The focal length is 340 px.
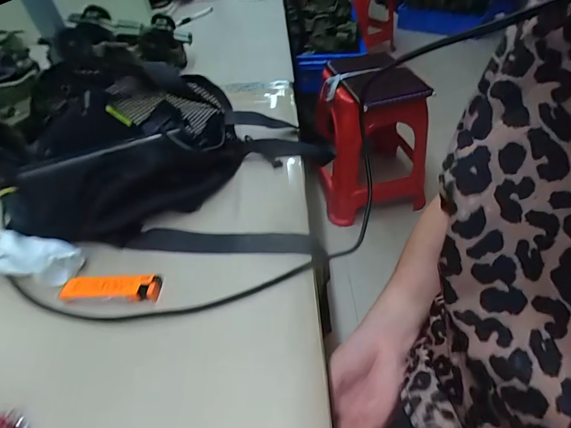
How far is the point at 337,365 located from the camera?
339 millimetres

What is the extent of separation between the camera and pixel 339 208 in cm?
130.4

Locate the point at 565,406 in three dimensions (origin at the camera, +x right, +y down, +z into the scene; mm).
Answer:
(131, 90, 150)

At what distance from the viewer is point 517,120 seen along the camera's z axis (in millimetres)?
173

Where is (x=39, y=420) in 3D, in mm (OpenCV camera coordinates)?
(-176, 149, 263)

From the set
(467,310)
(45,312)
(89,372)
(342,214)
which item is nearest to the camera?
(467,310)

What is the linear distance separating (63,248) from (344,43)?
1313 millimetres

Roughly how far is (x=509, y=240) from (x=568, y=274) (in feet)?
0.10

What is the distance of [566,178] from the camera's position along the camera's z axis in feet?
0.52

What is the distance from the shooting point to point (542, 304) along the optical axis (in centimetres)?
16.6

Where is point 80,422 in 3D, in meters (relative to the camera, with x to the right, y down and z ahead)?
(-0.148, 0.153, 0.263)

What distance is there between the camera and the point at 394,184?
4.063ft

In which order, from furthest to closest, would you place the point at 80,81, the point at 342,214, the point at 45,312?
1. the point at 342,214
2. the point at 80,81
3. the point at 45,312

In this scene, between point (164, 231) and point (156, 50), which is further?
point (156, 50)

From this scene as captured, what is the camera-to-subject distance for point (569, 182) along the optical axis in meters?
0.16

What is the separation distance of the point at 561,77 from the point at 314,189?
1.11m

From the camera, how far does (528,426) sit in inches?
6.46

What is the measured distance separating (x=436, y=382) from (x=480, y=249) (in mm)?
184

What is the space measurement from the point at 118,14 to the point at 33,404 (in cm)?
91.1

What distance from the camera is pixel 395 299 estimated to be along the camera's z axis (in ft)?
1.22

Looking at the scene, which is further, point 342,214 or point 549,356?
point 342,214

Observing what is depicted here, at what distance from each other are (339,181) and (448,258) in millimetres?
1043

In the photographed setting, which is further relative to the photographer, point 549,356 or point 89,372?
point 89,372
